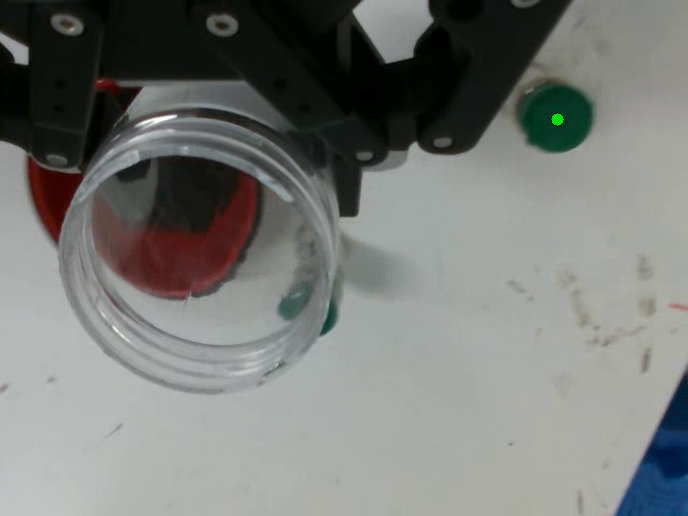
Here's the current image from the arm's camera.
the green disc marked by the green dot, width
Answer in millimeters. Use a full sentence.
The width of the green disc marked by the green dot is 42 mm.
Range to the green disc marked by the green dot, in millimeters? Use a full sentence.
Measured from the camera, the green disc marked by the green dot is 351 mm away.
